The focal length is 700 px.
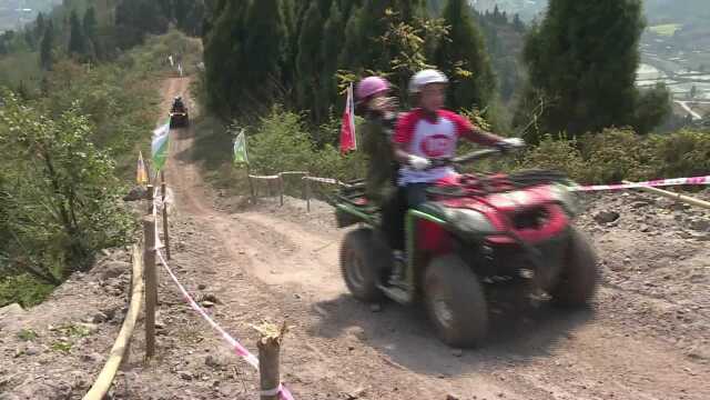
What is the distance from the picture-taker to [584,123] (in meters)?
14.9

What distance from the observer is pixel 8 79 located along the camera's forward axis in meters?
58.2

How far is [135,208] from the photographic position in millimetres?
15172

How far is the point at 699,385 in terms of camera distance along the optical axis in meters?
4.63

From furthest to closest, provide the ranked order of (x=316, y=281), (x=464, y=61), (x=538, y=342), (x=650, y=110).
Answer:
(x=464, y=61) → (x=650, y=110) → (x=316, y=281) → (x=538, y=342)

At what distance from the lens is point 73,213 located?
10.2m

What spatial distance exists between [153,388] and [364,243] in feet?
8.20

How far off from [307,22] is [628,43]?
1218 centimetres

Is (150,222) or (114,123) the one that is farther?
(114,123)

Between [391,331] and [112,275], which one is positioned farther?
[112,275]

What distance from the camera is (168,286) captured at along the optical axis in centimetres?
790

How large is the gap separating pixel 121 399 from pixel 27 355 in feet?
5.27

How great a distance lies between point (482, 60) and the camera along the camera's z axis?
58.7 ft

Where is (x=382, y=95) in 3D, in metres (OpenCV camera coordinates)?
(0.25, -0.96, 6.43)

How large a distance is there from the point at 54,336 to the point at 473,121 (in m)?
9.94

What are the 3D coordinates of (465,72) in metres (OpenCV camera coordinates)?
(2.38, -2.74, 15.15)

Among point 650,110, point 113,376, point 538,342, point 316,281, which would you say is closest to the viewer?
point 113,376

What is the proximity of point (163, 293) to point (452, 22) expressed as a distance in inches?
489

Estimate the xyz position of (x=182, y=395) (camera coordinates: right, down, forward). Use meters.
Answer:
(-1.22, 1.38, 4.99)

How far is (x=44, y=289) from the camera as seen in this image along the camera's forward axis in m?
11.7

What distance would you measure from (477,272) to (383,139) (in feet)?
4.84

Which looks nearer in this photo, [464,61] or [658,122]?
[658,122]

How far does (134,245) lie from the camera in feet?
31.2
